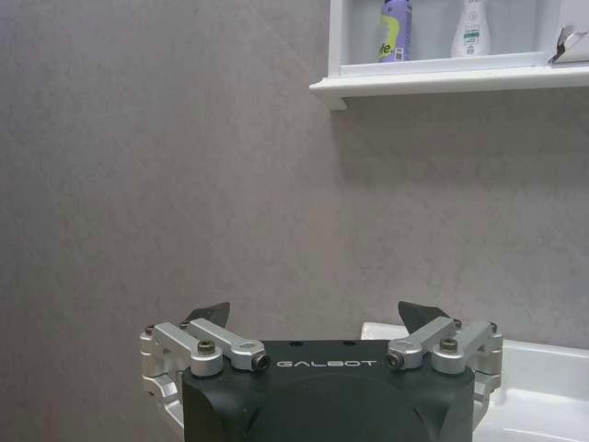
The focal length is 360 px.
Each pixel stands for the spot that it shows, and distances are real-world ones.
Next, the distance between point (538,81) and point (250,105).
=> 17.6 inches
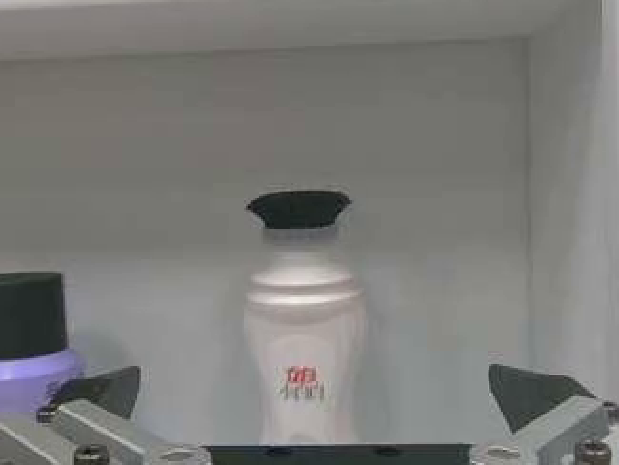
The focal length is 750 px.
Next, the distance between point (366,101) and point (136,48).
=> 3.7 inches
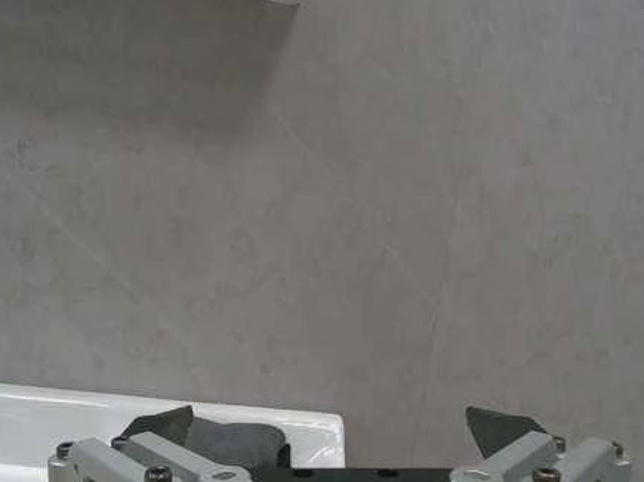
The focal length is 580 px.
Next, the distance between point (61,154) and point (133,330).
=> 6.6 inches
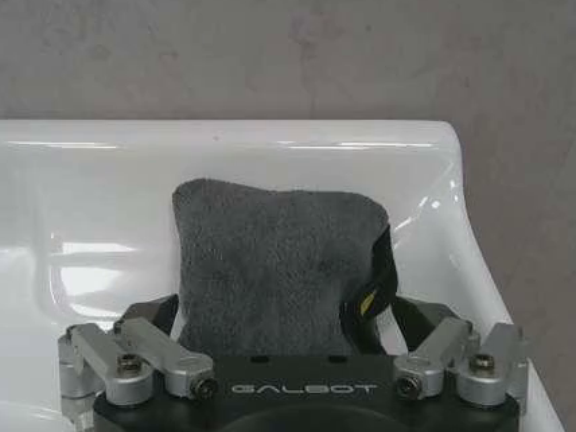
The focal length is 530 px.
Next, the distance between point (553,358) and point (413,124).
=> 11.2 inches
